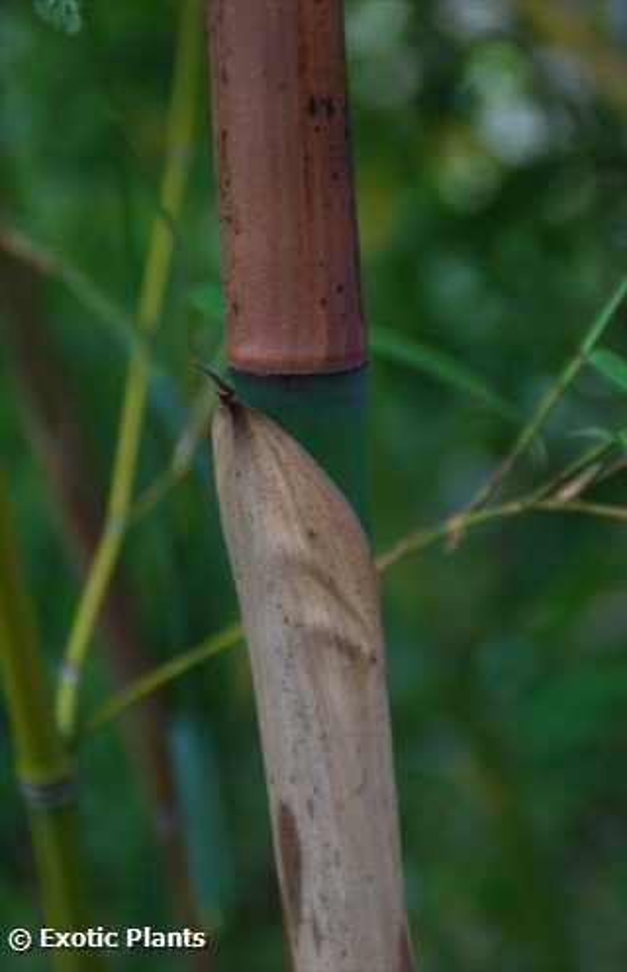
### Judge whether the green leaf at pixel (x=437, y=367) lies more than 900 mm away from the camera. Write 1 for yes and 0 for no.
0

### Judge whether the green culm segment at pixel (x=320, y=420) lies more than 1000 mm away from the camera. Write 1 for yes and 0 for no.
0

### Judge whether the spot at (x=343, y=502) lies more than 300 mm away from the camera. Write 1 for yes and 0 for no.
1

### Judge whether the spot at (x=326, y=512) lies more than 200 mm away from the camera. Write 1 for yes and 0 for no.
1

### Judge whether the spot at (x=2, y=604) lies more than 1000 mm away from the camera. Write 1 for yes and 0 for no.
0

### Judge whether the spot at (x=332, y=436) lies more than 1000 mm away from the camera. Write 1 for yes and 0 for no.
0

